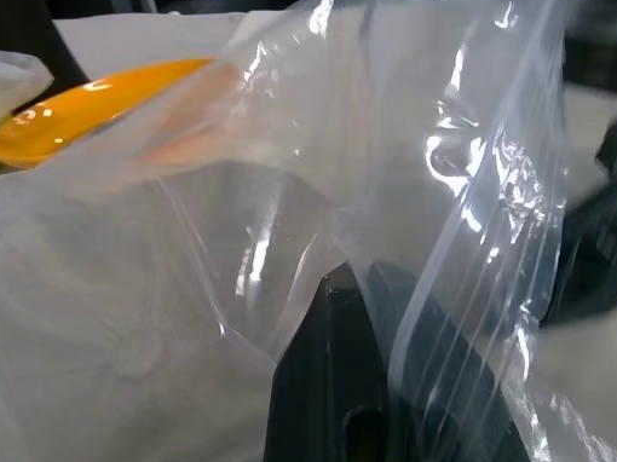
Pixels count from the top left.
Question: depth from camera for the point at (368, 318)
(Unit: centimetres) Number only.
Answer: 7.0

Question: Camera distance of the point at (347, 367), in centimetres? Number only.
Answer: 6.3

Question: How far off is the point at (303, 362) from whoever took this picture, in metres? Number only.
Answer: 0.065

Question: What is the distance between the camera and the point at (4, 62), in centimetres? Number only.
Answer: 35.3

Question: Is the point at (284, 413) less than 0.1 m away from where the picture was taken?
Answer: yes

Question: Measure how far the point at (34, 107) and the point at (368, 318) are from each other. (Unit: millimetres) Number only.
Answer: 410

